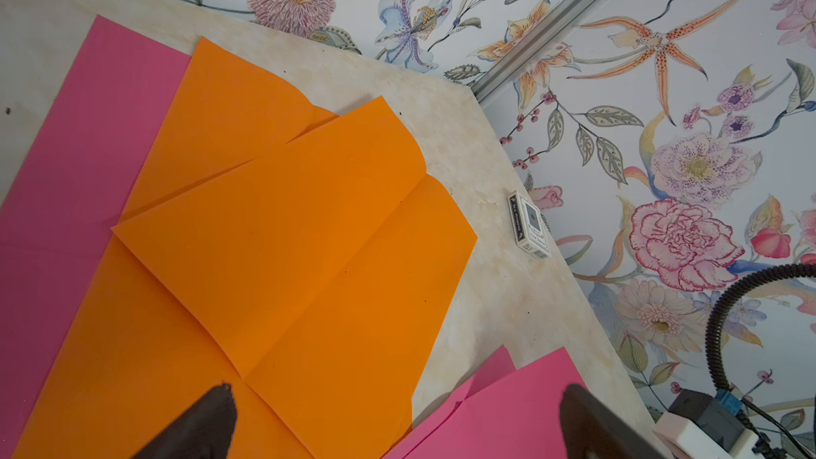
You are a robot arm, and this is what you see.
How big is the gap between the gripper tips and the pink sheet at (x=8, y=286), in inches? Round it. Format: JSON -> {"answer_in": 7}
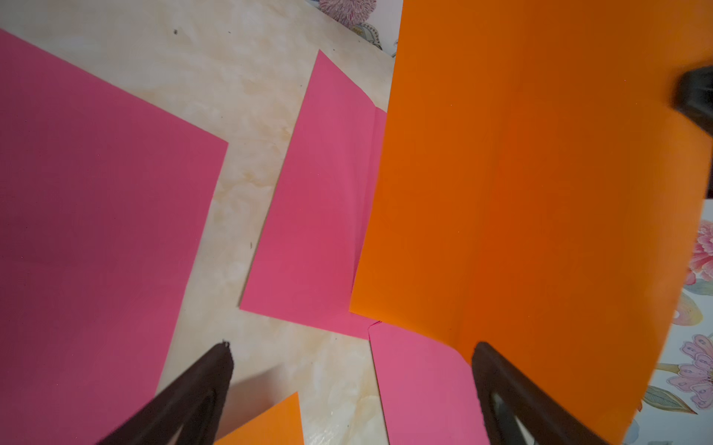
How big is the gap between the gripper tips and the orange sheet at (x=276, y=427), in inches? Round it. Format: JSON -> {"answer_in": 4}
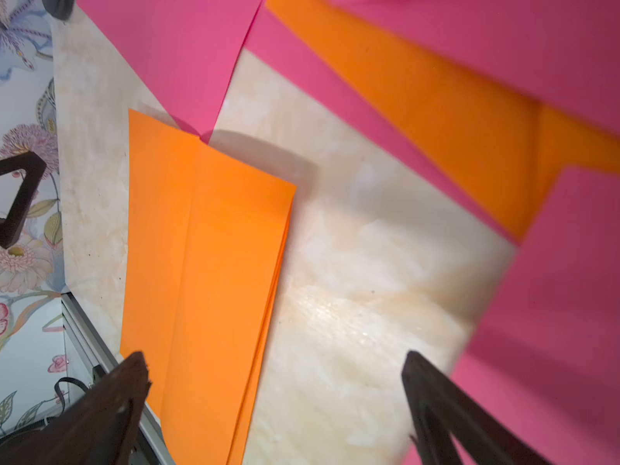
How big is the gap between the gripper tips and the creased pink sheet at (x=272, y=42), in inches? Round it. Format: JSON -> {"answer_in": 6}
